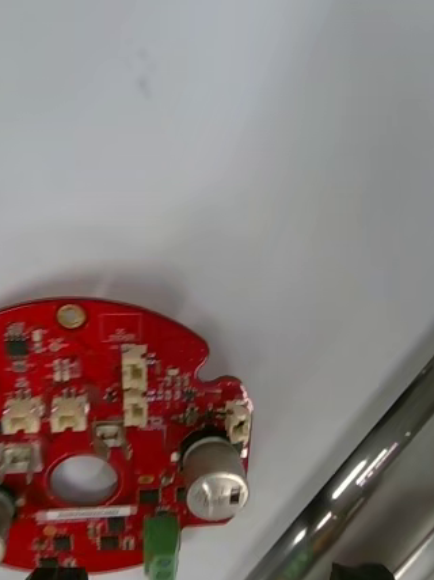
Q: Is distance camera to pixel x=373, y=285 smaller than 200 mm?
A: yes
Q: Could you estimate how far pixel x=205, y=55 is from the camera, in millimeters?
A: Approximately 132 mm.
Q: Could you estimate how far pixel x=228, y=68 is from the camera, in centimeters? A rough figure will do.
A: About 13 cm.
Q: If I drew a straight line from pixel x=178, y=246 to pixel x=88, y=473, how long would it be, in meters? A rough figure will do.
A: 0.07 m or so.
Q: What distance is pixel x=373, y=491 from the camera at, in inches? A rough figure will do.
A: Approximately 6 in.
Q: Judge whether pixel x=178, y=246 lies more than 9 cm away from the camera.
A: yes
